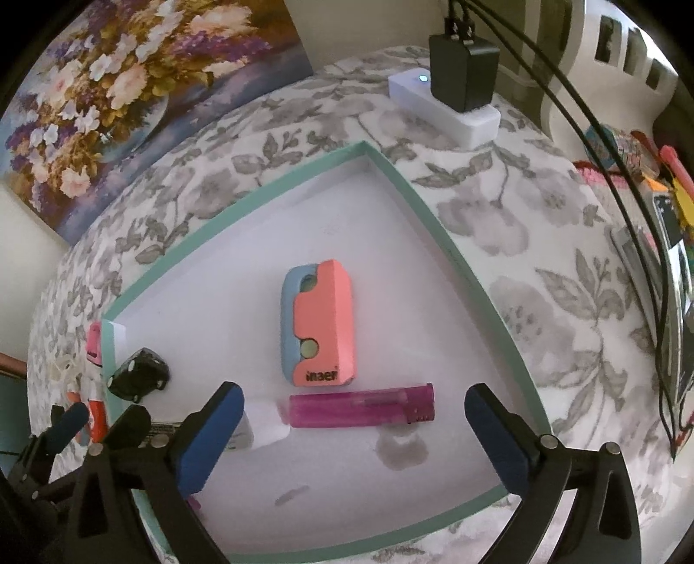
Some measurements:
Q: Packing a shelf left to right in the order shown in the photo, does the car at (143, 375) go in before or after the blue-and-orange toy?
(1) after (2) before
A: (2)
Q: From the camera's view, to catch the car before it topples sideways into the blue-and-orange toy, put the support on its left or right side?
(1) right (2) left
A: (1)
